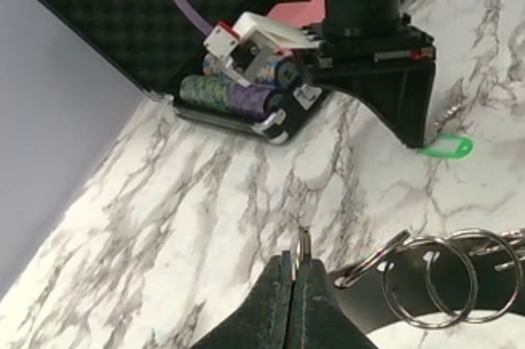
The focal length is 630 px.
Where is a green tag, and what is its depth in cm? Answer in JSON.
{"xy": [450, 147], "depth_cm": 52.2}
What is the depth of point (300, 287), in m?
0.123
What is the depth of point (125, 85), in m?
0.880
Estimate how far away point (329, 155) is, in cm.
59.7
